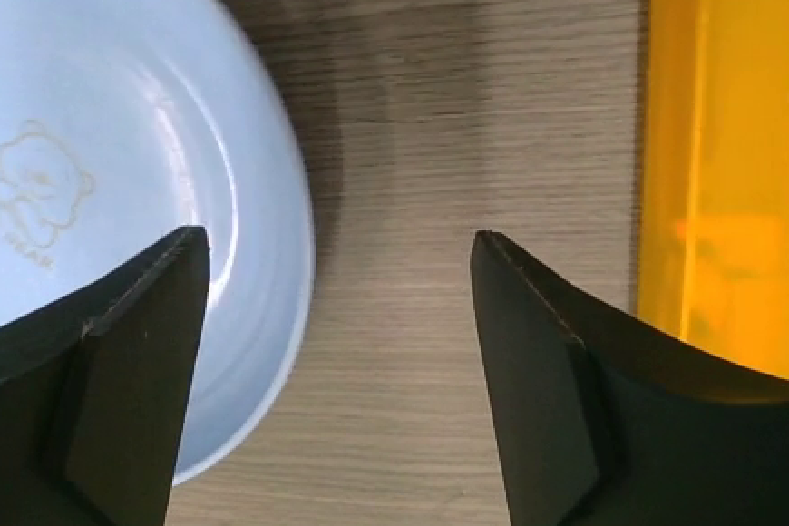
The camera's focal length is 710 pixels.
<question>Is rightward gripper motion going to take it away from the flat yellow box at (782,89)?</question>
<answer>nope</answer>
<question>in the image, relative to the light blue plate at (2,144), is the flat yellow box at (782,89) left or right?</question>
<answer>right</answer>
